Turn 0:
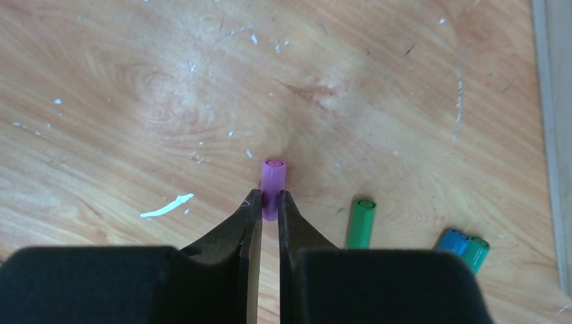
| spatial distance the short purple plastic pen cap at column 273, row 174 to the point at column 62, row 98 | 10.8 cm |
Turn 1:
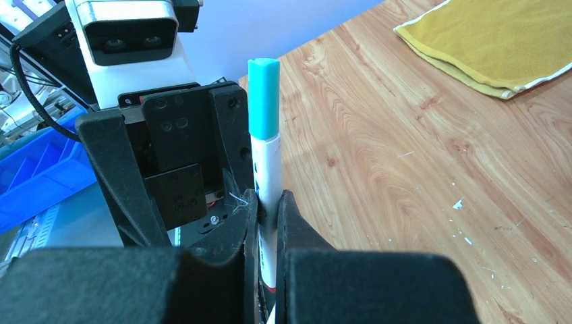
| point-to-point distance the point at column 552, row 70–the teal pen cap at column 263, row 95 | 44.4 cm |
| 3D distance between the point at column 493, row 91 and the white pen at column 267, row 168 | 40.2 cm |
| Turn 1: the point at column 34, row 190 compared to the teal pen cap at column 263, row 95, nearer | The teal pen cap at column 263, row 95 |
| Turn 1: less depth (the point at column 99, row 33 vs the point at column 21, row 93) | The point at column 99, row 33 |
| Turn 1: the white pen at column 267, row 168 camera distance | 12.2 cm |
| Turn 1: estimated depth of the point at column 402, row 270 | 3.2 cm |
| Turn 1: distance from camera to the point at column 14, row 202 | 64.5 cm |
